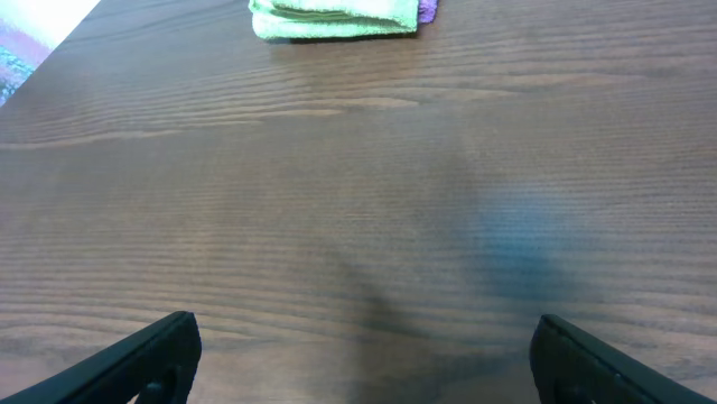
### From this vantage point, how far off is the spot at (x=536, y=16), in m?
About 0.316 meters.

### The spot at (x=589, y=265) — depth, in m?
About 0.189 meters.

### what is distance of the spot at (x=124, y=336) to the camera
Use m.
About 0.228 meters.

